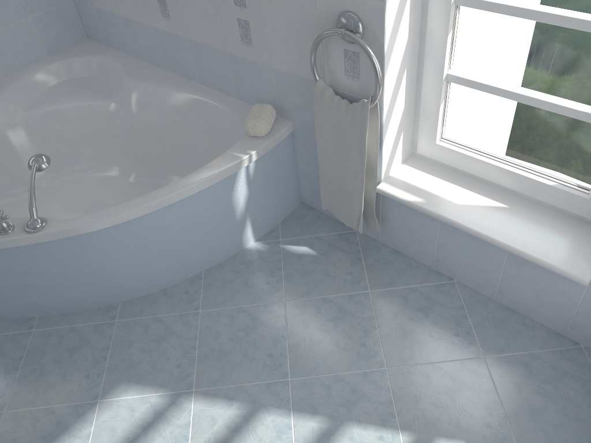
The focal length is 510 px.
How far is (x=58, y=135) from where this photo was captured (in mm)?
2602

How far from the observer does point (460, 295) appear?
76.1 inches

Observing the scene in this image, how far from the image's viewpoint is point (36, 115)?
2.55 m

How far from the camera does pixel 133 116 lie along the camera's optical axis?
97.3 inches

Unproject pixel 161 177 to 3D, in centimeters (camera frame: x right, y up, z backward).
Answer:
(-67, 22, -256)

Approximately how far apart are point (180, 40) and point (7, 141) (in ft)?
3.33

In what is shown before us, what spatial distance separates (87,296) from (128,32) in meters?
1.34

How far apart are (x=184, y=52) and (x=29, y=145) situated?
954 millimetres

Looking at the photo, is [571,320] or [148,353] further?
[148,353]

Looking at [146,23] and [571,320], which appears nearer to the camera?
[571,320]

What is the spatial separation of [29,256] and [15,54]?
53.8 inches

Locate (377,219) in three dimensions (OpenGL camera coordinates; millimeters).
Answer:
(333, 8, -2089)

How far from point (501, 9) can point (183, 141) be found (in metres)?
1.51

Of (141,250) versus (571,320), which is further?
(141,250)

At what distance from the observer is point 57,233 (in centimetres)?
176

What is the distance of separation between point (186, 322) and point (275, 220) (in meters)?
0.60

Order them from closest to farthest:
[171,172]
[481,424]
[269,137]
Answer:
[481,424] → [269,137] → [171,172]

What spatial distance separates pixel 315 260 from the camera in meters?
2.13

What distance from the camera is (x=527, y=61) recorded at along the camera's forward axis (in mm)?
1502

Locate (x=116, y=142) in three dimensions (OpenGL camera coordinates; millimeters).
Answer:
(-910, 403, -2599)

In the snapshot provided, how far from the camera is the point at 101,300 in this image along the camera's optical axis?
6.70ft

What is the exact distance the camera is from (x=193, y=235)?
201 cm

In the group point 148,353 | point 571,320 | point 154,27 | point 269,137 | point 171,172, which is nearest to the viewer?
point 571,320
